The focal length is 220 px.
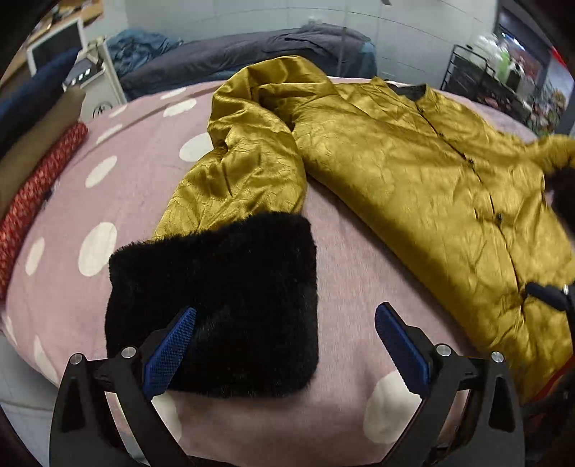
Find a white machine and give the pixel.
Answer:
(97, 83)

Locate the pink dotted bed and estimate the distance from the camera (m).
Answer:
(119, 201), 0.215 m

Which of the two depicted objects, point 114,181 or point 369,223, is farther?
point 114,181

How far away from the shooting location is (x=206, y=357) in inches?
4.41

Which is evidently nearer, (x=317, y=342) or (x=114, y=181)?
(x=317, y=342)

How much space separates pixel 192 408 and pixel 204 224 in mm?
144

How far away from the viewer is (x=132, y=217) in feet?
0.66

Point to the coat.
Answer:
(413, 172)

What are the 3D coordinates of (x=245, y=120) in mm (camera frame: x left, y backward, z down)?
(41, -196, -121)

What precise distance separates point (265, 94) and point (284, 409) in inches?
12.17

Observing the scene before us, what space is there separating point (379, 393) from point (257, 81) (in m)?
0.33

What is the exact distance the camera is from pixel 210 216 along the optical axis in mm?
170

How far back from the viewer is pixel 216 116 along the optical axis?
0.21 meters

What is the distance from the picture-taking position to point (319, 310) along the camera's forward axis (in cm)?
14.9

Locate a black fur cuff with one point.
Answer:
(223, 287)

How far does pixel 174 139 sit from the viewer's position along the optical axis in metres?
0.29

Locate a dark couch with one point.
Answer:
(244, 50)

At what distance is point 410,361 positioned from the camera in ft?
0.22

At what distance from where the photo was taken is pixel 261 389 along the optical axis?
0.351 feet

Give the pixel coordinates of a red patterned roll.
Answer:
(32, 194)

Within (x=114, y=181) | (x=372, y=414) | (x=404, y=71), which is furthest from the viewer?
(x=404, y=71)

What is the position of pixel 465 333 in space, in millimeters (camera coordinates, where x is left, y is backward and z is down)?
(-146, -124, 76)

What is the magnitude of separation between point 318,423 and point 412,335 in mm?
95
